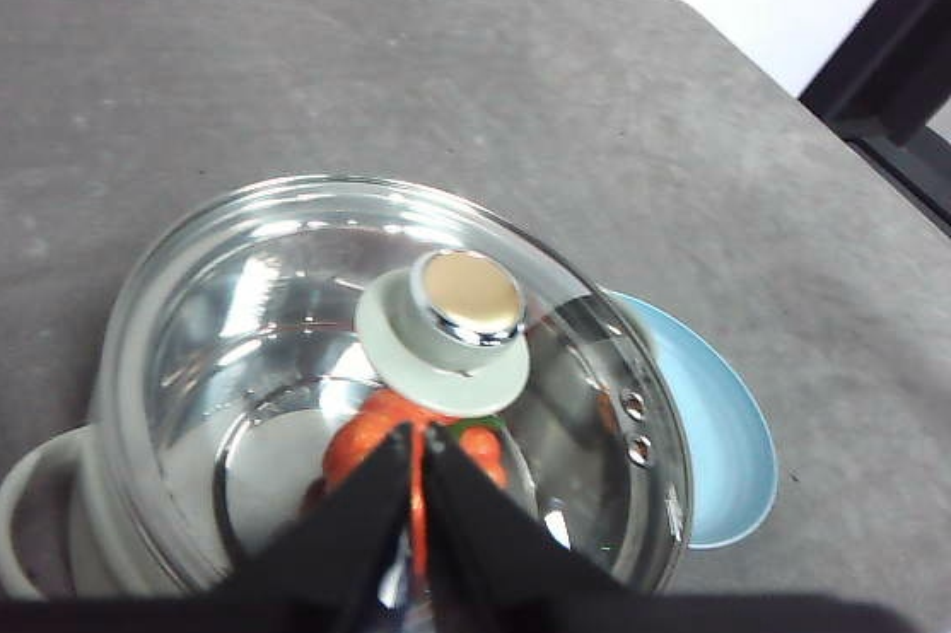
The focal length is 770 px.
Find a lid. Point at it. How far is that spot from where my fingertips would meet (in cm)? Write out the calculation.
Where the fingertips would meet: pixel (416, 447), depth ≈ 13.3 cm
Lid: pixel (236, 362), depth ≈ 36.8 cm
Ahead = object depth - fingertip depth = 36.8 - 13.3 = 23.5 cm
Right of the fingertips ≈ -8.6 cm
Down from the fingertips ≈ 0.7 cm
Total distance = √(ahead² + right² + down²) = √(23.5² + (-8.6)² + 0.7²) = 25.0 cm
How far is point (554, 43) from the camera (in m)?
0.922
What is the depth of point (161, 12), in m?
0.680
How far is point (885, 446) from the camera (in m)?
0.620
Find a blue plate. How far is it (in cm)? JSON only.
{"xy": [733, 456], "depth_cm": 54.5}
